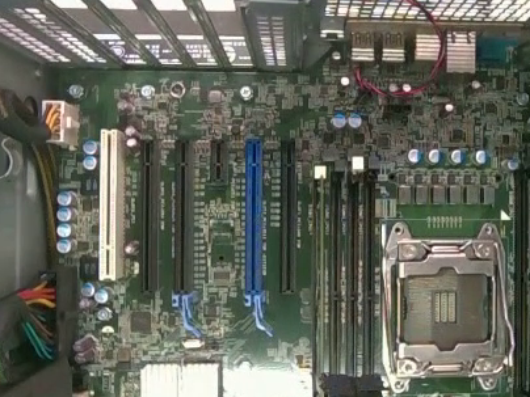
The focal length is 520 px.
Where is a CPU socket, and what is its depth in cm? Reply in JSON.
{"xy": [448, 328], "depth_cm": 31.7}
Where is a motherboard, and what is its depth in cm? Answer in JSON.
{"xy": [274, 232], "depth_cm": 31.4}
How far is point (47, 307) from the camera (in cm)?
28.2
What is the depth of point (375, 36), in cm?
30.3
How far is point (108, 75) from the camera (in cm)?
31.0
